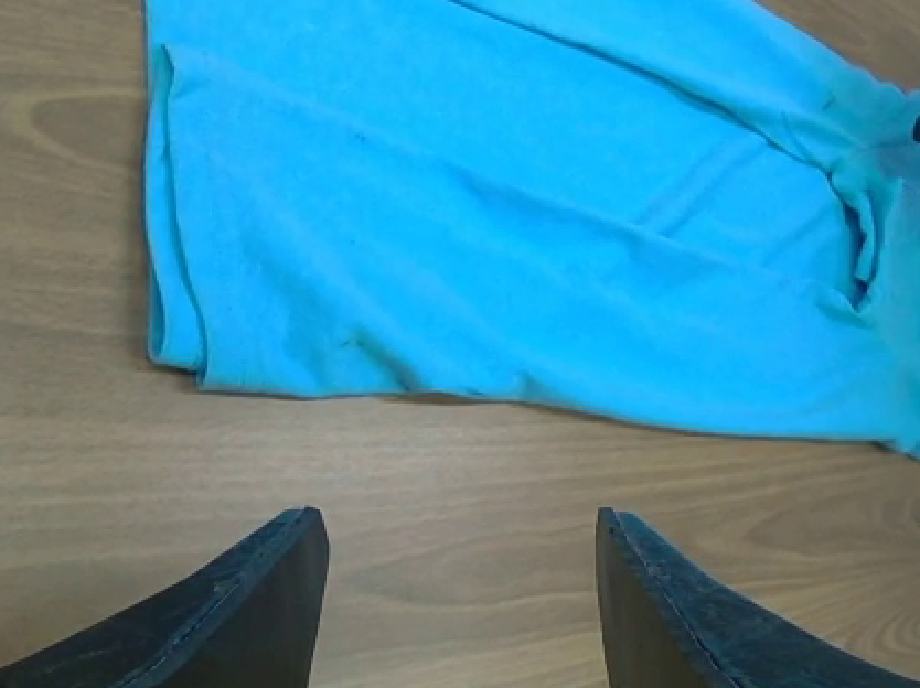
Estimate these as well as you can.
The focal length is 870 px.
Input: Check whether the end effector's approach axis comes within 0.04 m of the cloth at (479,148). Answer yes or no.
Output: no
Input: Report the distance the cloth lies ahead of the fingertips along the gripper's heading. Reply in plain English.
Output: Moving straight along its axis, the tool tip reaches the level of the cloth after 0.228 m.
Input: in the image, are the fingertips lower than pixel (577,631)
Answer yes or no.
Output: No.
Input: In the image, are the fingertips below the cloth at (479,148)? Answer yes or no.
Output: Yes.
